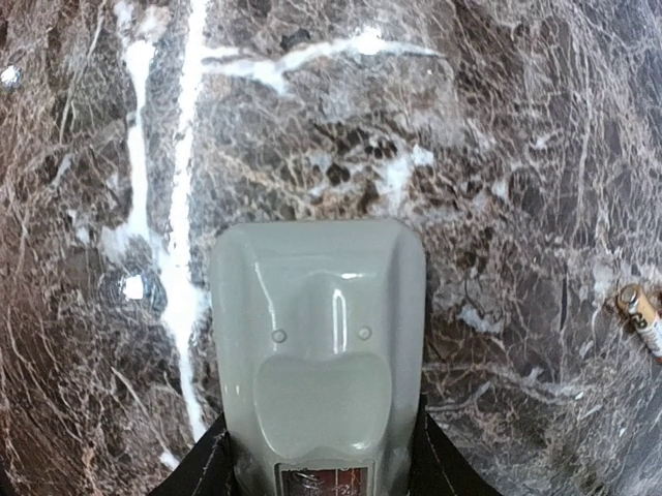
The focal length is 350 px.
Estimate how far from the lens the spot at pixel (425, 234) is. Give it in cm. approx. 9.0 cm
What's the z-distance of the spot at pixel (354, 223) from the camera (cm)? approx. 7.4 cm
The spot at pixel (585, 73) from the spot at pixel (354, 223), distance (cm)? approx. 9.8 cm
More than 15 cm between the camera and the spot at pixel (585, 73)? no
